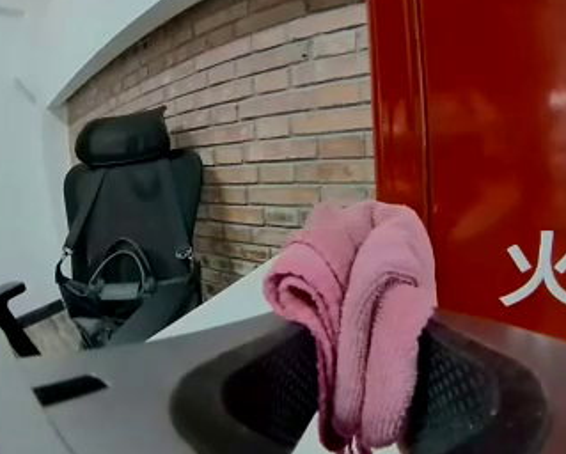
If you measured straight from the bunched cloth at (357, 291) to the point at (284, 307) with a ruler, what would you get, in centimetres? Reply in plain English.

About 2.5 cm.

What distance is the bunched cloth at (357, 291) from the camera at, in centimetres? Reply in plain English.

About 8.9 cm.

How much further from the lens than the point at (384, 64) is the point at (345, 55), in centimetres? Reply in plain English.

Around 40.7 cm, I think.

